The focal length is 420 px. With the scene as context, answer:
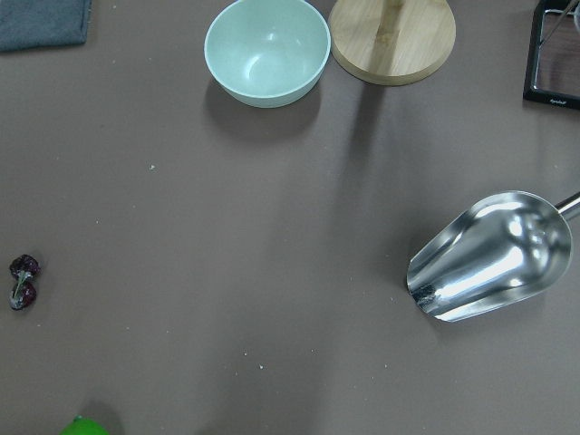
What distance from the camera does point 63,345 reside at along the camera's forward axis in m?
0.422

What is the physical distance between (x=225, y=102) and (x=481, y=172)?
0.977 feet

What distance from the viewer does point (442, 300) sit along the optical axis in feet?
1.300

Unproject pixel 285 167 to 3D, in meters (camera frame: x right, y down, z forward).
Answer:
(-0.007, -0.054, 0.464)

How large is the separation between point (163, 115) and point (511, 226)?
1.289ft

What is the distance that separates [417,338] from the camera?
402 millimetres

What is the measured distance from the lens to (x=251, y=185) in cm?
46.0

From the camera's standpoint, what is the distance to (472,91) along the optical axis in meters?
0.477

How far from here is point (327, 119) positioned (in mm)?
479

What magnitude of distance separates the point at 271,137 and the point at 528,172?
28.0 cm

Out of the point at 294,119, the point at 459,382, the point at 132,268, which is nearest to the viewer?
the point at 459,382

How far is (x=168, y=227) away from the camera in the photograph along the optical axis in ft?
1.481

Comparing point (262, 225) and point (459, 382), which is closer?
point (459, 382)

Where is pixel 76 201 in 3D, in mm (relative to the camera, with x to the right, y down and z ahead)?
(-240, -16, 468)

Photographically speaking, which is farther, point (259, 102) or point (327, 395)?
point (259, 102)

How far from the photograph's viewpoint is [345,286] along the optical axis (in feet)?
1.381

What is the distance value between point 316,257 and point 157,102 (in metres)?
0.266

